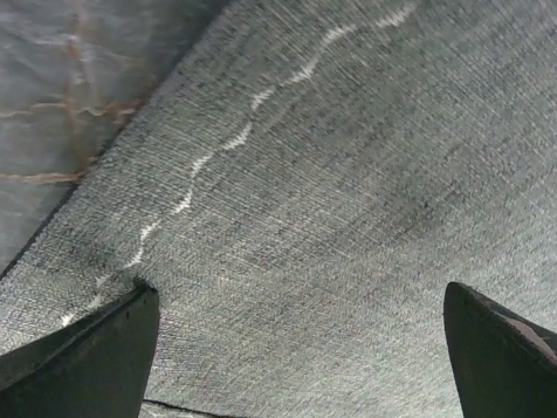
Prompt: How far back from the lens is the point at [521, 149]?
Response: 0.137 m.

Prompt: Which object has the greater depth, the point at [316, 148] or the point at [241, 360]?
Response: The point at [241, 360].

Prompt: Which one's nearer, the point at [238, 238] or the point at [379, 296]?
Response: The point at [238, 238].

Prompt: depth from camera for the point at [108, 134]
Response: 0.112 m.

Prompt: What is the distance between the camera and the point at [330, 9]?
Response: 0.102 m.

